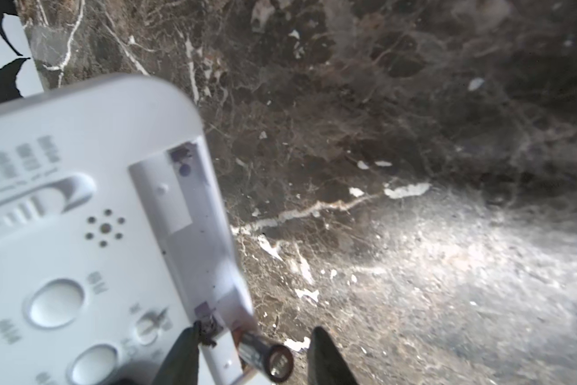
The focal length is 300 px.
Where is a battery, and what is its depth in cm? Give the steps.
Pixel: (269, 356)
Opposite edges: (239, 336), (291, 372)
Size in the image = sqrt((291 - 239)**2 + (372 - 336)**2) = 63 px
Physical size ~ 2.1 cm
Depth = focal length * physical size / size in the image = 300 * 2.1 / 63 = 10.0 cm
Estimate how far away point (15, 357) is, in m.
0.07
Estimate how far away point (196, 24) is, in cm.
18.7
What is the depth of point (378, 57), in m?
0.12
